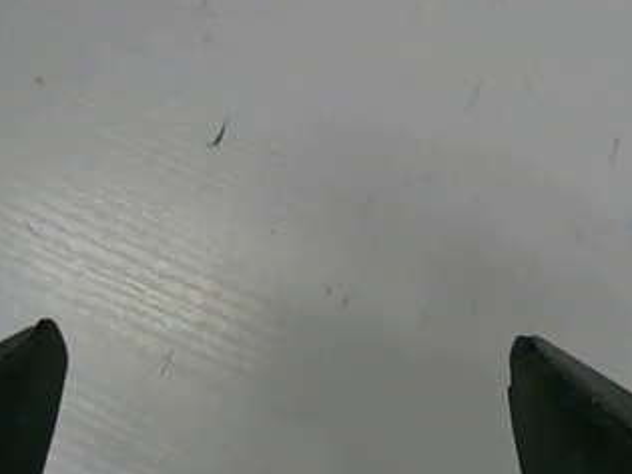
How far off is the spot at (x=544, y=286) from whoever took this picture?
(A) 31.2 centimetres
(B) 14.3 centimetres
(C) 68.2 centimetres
A
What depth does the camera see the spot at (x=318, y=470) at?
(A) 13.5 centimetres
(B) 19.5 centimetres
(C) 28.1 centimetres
C
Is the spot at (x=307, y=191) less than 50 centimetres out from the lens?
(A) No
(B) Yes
B
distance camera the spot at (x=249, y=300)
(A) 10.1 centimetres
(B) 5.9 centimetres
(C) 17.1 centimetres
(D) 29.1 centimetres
D
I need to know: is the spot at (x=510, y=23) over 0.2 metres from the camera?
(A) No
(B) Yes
B
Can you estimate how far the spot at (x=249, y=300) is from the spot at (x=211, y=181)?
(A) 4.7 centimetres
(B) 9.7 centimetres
A
